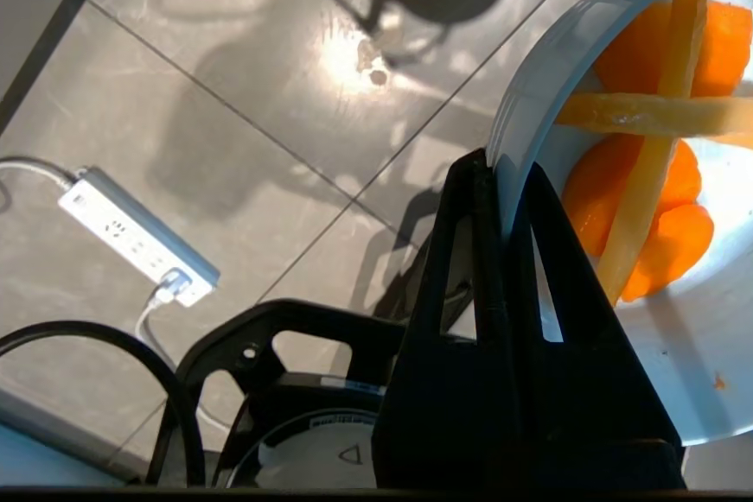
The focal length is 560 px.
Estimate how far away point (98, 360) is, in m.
0.83
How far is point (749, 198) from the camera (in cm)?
18.2
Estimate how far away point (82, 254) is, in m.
0.74
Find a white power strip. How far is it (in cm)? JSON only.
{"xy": [98, 202], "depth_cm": 67.6}
